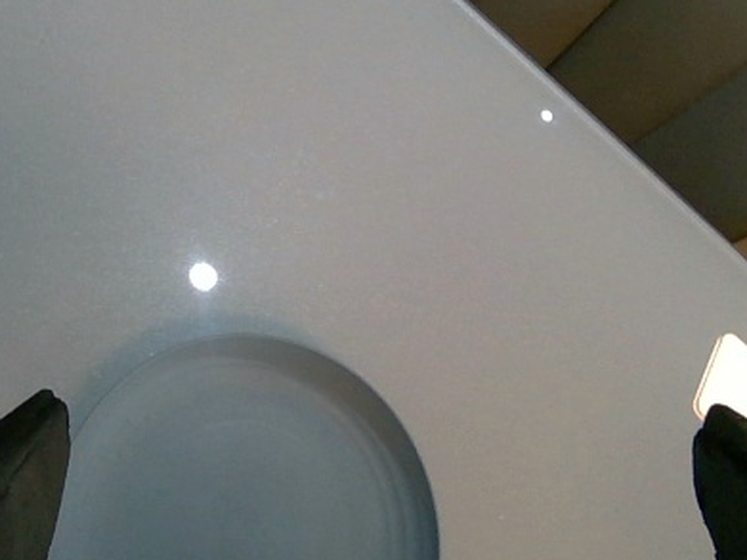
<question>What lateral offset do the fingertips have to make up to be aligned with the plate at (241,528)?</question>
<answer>left 1.6 inches</answer>
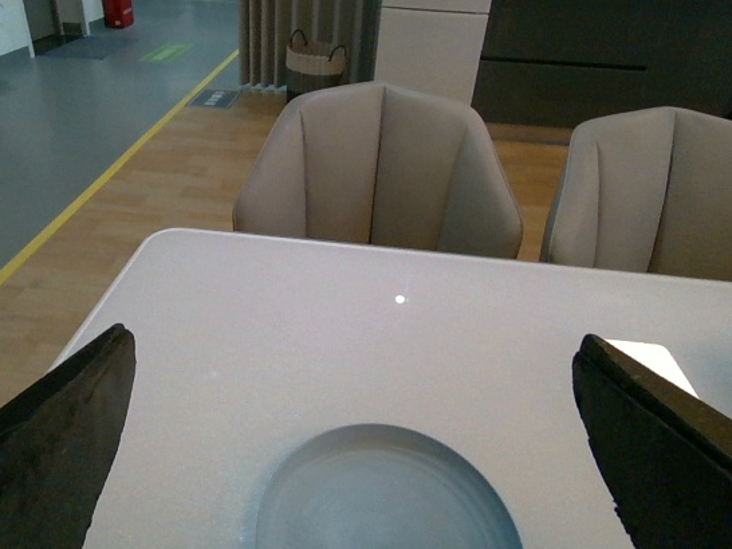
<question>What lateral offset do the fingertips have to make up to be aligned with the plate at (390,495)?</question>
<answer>right 2.6 inches</answer>
